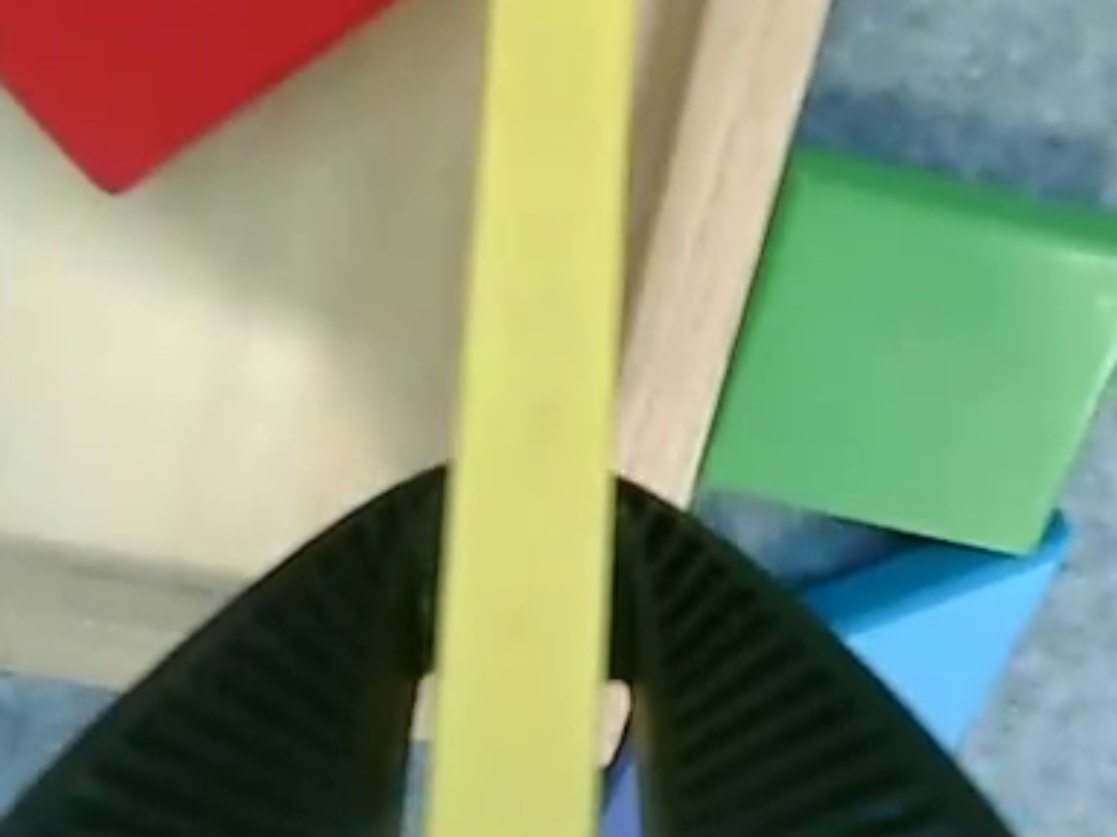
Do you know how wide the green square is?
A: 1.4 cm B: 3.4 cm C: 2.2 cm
B
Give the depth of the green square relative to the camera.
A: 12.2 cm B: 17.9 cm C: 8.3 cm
A
